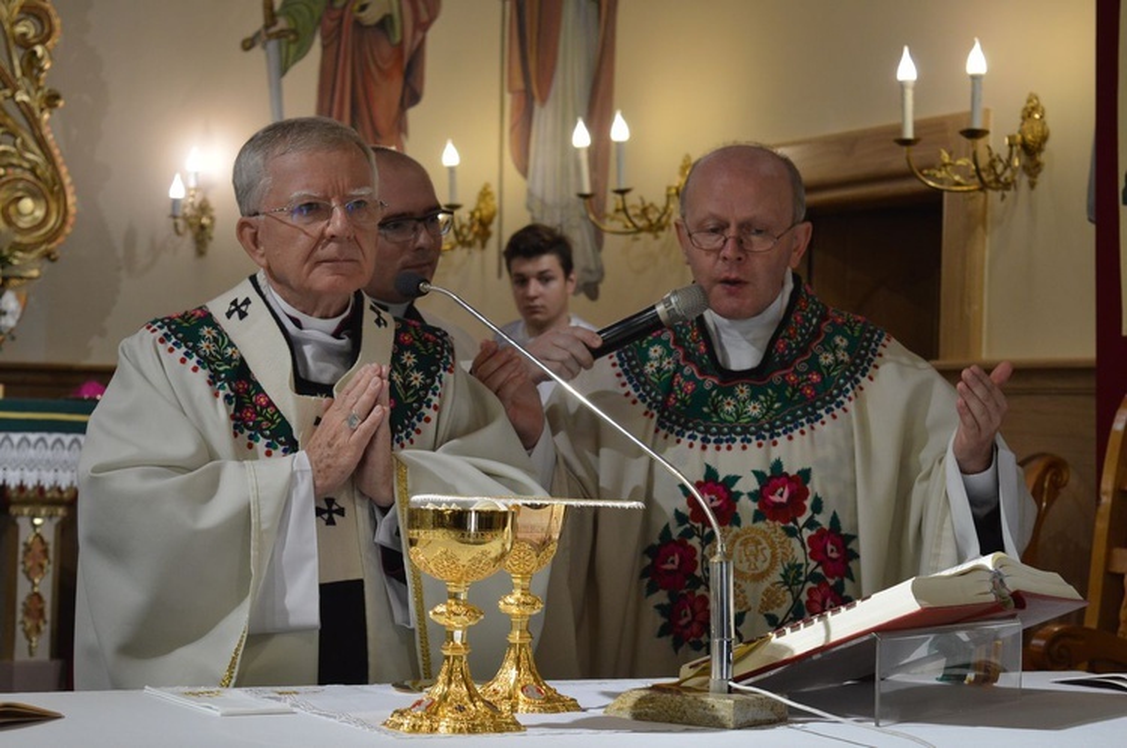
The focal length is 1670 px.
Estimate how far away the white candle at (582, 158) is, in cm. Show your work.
Edge pixels: (581, 117), (582, 197)
Actual size ~ 36.3 cm
Size in the image = sqrt((582 - 581)**2 + (197 - 117)**2) = 80 px
Depth = focal length * actual size / size in the image = 1670 * 36.3 / 80 = 757.8 cm
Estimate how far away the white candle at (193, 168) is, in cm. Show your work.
Edge pixels: (191, 147), (195, 188)
Actual size ~ 20.8 cm
Size in the image = sqrt((195 - 191)**2 + (188 - 147)**2) = 41 px
Depth = focal length * actual size / size in the image = 1670 * 20.8 / 41 = 847.2 cm
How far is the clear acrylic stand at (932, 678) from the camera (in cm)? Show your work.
Edge pixels: (864, 666), (1021, 646)
Actual size ~ 21.9 cm
Size in the image = sqrt((1021 - 864)**2 + (666 - 646)**2) = 158 px
Depth = focal length * actual size / size in the image = 1670 * 21.9 / 158 = 231.5 cm
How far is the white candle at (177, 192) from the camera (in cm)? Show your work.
Edge pixels: (177, 172), (177, 217)
Actual size ~ 22.4 cm
Size in the image = 217 - 172 = 45 px
Depth = focal length * actual size / size in the image = 1670 * 22.4 / 45 = 831.3 cm
